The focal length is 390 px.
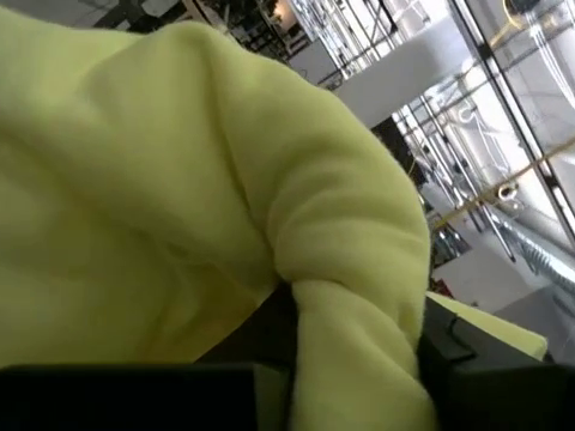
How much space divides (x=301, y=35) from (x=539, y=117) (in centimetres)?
254.7

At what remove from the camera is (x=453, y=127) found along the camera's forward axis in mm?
4325

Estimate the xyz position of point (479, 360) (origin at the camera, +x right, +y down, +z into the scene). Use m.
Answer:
(0.029, 0.022, 0.057)

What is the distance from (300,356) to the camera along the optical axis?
0.213 ft

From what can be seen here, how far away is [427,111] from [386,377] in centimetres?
473.4

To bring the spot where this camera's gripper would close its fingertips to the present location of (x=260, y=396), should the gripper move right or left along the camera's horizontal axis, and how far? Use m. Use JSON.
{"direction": "left", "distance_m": 0.016}

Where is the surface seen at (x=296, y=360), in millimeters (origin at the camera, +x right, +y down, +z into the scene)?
(1, 24, 63)

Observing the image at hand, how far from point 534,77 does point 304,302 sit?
13.482ft

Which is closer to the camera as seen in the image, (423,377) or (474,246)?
(423,377)

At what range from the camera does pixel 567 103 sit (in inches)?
125.89

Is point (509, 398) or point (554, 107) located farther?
point (554, 107)

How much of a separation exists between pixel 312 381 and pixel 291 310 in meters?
0.017

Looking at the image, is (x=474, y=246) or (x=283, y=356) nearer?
(x=283, y=356)

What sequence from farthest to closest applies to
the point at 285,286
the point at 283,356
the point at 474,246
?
the point at 474,246, the point at 285,286, the point at 283,356

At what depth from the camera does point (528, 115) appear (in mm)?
3645

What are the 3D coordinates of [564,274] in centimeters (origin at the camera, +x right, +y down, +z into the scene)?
(300.8, 64.3, 408.0)

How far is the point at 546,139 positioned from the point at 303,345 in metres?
4.425

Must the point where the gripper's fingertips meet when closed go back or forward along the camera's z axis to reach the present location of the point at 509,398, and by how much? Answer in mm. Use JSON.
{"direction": "back", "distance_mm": 66}

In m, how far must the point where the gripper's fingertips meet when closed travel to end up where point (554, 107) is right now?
4.122

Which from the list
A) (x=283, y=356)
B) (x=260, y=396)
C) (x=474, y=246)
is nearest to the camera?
(x=260, y=396)

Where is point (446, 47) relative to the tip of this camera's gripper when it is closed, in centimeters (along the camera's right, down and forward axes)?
(145.2, -157.3, 342.2)

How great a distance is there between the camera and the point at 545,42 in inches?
118.57

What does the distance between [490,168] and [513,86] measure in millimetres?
954

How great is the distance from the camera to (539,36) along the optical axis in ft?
9.665

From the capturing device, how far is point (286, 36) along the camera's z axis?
428.0 centimetres

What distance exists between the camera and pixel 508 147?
395.3cm

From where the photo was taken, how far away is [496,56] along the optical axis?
3.339 m
